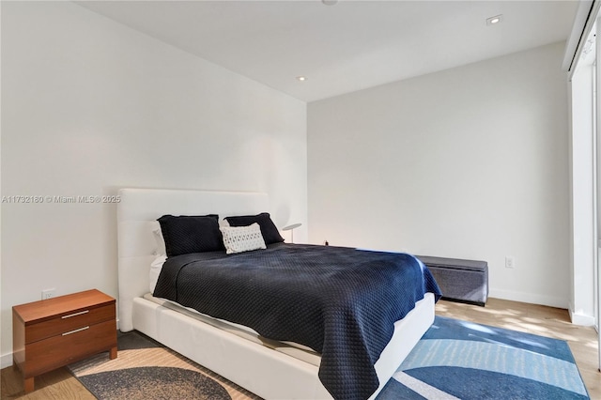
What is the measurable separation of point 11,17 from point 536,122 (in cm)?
483

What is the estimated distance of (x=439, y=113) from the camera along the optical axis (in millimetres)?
4117

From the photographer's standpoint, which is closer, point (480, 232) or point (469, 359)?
point (469, 359)

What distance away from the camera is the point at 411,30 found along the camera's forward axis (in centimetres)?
310

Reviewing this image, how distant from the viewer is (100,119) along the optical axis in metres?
2.81

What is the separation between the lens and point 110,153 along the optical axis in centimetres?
287

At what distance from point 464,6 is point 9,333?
4.36 m

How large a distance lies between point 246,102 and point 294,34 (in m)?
1.34

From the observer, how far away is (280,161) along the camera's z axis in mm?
4863

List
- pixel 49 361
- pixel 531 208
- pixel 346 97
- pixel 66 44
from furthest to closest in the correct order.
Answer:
pixel 346 97 > pixel 531 208 > pixel 66 44 > pixel 49 361

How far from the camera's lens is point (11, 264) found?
7.55 ft

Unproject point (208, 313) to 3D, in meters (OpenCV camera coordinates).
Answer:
(-0.62, 0.77, 2.17)

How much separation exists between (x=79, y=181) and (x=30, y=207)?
0.38 meters

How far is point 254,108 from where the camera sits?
4383mm

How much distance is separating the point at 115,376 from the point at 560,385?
283 cm

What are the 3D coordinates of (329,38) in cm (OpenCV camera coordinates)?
(29, -164, 324)

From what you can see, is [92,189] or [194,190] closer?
[92,189]

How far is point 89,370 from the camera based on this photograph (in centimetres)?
219

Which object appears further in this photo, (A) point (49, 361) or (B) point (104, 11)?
(B) point (104, 11)

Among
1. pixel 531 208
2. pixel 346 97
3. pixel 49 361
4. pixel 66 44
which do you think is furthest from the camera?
pixel 346 97

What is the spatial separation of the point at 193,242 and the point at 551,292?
374cm

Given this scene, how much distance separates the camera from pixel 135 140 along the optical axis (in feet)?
10.1

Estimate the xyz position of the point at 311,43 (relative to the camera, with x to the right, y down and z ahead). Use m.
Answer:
(0.11, -1.64, 3.34)
